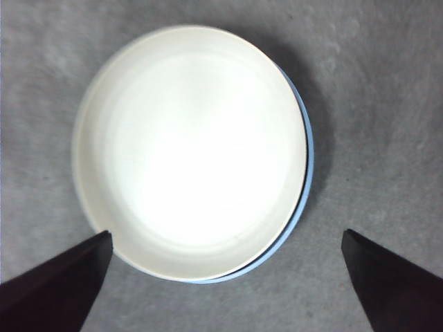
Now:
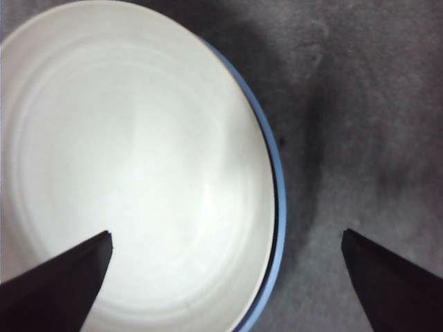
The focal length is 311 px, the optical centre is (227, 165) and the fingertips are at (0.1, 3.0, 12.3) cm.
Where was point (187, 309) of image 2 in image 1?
[236, 240]
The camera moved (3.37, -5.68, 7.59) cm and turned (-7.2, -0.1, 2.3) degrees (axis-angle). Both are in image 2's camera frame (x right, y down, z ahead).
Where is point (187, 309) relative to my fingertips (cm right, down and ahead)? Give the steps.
In image 1: (236, 240)
Lens distortion: small
With the camera's turn undone = (236, 240) rotated by (7.2, 0.1, -2.3) degrees = (239, 199)
Shift in y = 199 - 309 = -110 px
Pixels from centre = 199 - 165 = 34 px
Depth = (focal length * move down - pixels from centre * move ahead) / shift = (311 * (-5.68) - 34 * 7.59) / (-110) = (-1766.48 - 258.06) / (-110) = -2024.54 / (-110) = 18.4 cm
Right of the camera = (x - centre x) * depth / focal length = (187 - 227) * 18.4 / 311 = -2.4 cm
Down from the camera = (y - centre y) * depth / focal length = (309 - 165) * 18.4 / 311 = 8.5 cm
From the fingertips = (right, down, depth) - fingertips = (-2.4, 8.5, 18.4) - (0.1, 3.0, 12.3) = (-2.5, 5.5, 6.1) cm
If I closed now, would that point be between the fingertips? no
